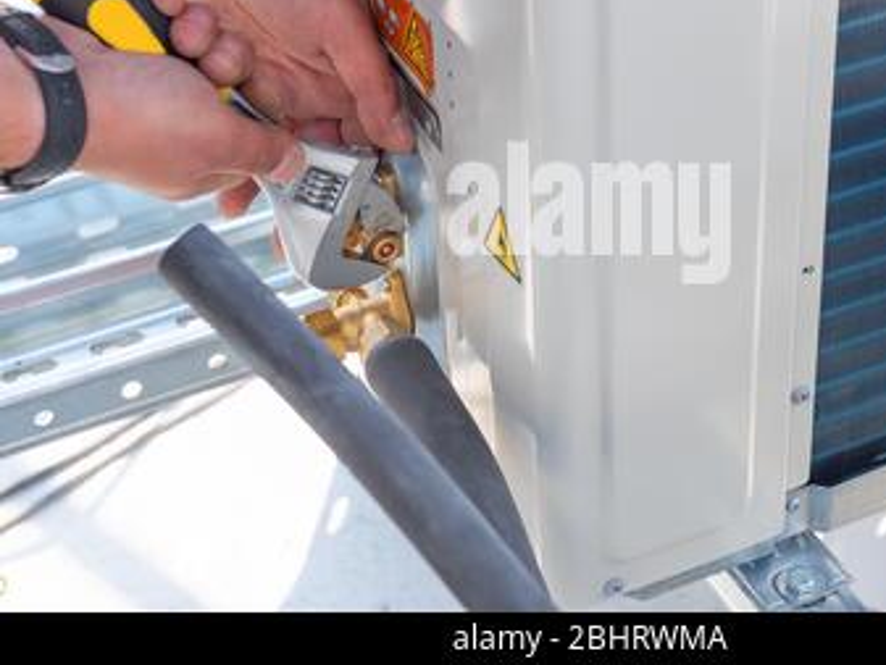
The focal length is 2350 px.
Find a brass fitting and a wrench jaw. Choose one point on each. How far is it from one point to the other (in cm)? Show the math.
Brass fitting: pixel (364, 316), depth ≈ 126.3 cm
Wrench jaw: pixel (335, 219), depth ≈ 118.8 cm
Offset in the image plane ≈ 5.2 cm
Depth offset = 126.3 − 118.8 = 7.5 cm
Total distance = √(offset in the image plane² + depth offset²) = √(5.2² + 7.5²) = 9.1 cm
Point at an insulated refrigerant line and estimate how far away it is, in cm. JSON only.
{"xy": [356, 429], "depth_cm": 103.9}
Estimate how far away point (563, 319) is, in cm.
106.3
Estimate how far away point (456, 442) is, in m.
1.134
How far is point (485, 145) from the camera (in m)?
1.087
